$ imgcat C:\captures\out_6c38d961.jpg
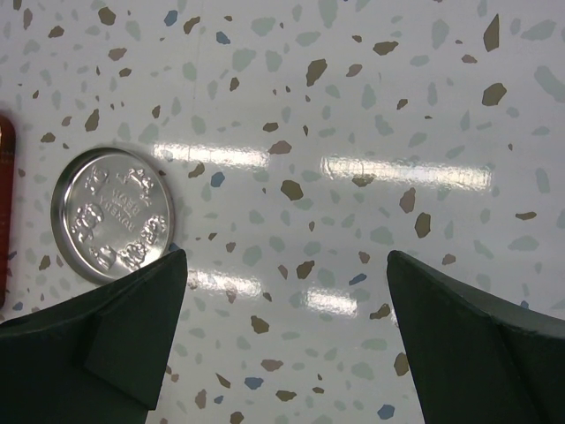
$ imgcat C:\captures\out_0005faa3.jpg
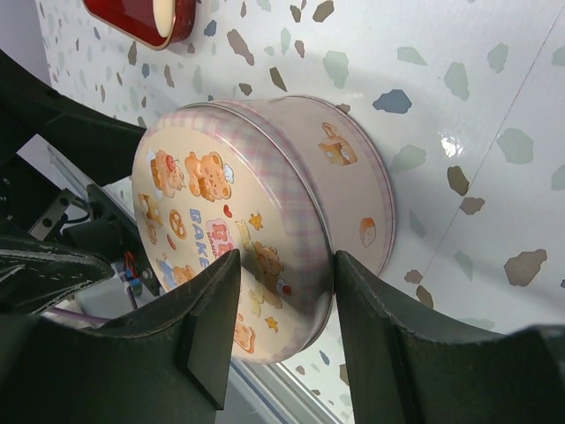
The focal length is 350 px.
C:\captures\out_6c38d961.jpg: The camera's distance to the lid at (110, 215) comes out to 347 millimeters.
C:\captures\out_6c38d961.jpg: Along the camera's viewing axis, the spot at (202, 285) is 331 millimeters out.
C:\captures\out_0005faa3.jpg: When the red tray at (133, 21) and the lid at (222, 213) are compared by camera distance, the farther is the red tray.
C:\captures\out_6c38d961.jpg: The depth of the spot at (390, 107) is 281 millimeters.
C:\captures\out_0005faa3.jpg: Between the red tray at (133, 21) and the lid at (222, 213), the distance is 236 millimeters.
